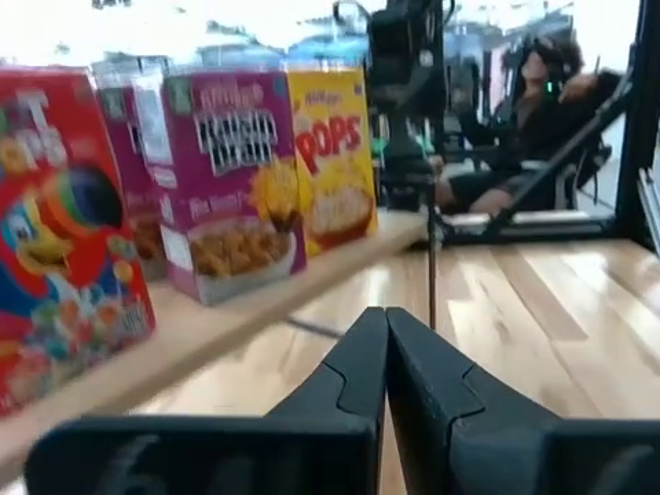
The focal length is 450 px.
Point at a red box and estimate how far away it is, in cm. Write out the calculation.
Pixel: (24, 235)
Opposite edges: (30, 69), (30, 402)
Apparent size = 402 − 69 = 333 px
True size ≈ 12.6 cm
Distance from the camera = focal length × true size / apparent size = 450 × 12.6 / 333 = 17.0 cm
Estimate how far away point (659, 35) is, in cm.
62.9
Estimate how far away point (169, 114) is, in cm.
21.2
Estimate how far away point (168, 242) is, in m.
0.251
